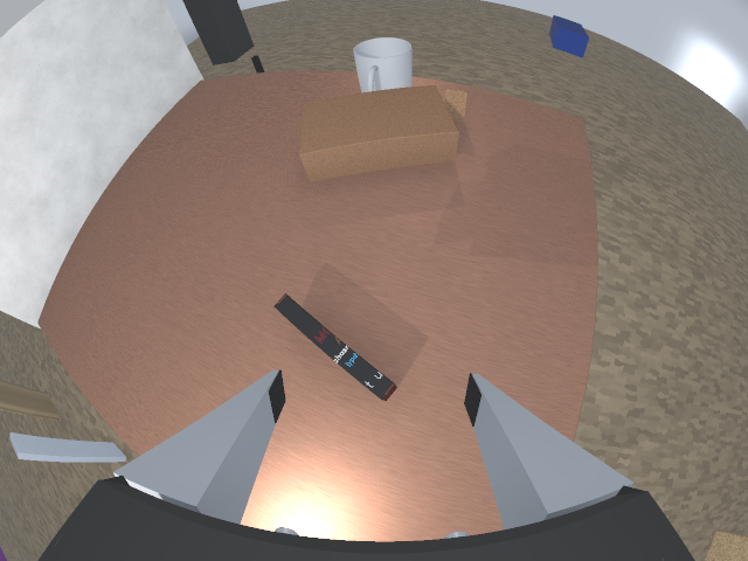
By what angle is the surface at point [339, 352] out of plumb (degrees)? 90°
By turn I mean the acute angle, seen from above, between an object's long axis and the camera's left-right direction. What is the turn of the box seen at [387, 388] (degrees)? 39°
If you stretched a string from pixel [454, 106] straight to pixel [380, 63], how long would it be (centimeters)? 13.4 cm
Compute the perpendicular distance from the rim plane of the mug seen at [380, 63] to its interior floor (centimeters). 8.5 cm
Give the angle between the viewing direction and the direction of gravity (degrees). 24°
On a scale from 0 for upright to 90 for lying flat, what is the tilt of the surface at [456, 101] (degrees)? 0°
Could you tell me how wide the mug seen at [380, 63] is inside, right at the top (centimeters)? 9.4 cm
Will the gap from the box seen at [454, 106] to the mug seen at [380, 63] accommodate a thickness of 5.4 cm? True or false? true
